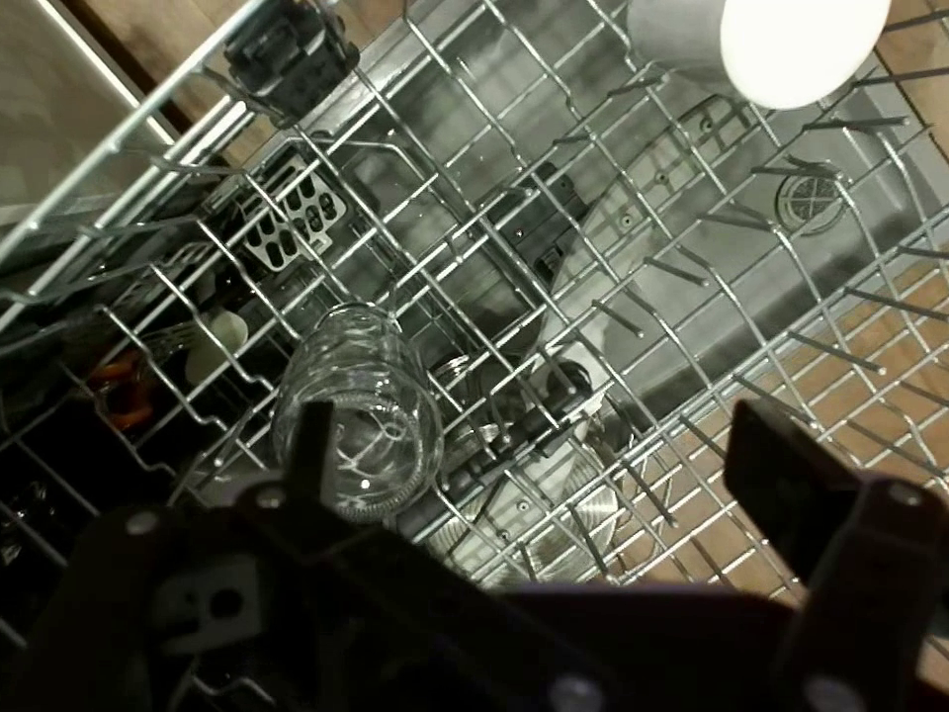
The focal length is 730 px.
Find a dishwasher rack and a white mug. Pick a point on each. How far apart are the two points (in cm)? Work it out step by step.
Dishwasher rack: pixel (61, 194), depth ≈ 25.3 cm
White mug: pixel (802, 44), depth ≈ 32.6 cm
Offset across the image ≈ 31.0 cm
Depth offset = 32.6 - 25.3 = 7.3 cm
Total distance = sqrt(offset across the image^2 + depth offset^2) = sqrt(31.0^2 + 7.3^2) = 31.8 cm
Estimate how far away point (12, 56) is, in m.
0.615
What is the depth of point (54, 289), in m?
0.327
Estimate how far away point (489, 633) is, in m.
0.079
